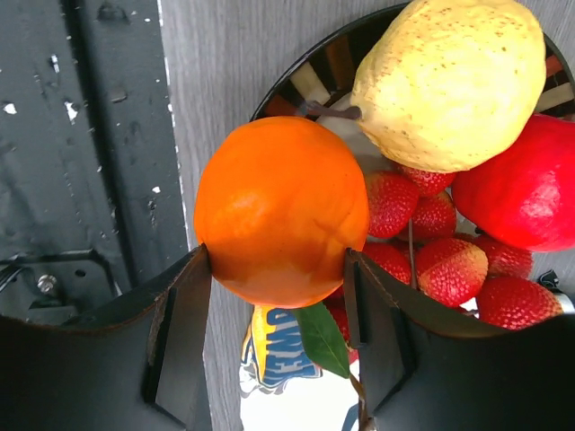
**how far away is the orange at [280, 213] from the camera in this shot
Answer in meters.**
about 0.125 meters

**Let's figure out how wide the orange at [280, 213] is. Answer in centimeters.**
about 6.4 centimeters

